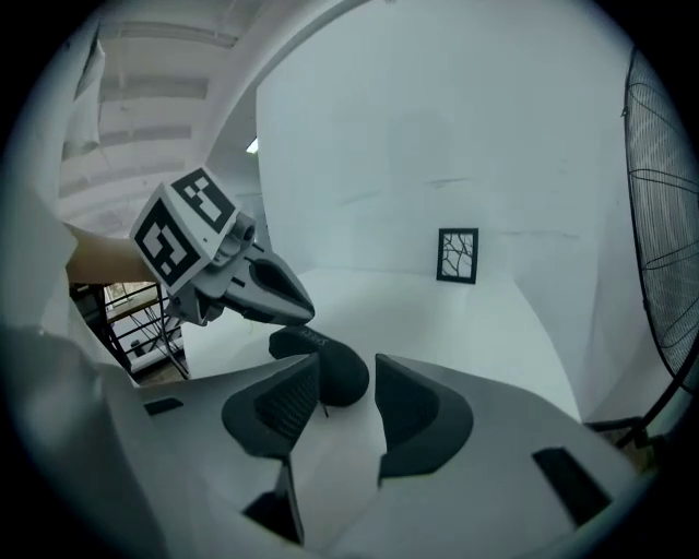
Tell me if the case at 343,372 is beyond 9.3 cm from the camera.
Yes
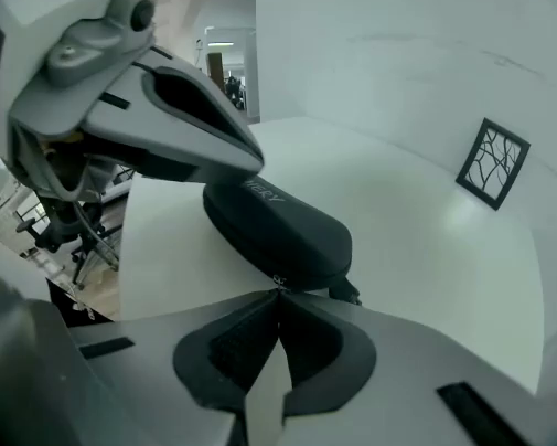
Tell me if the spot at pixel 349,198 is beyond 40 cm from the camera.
No
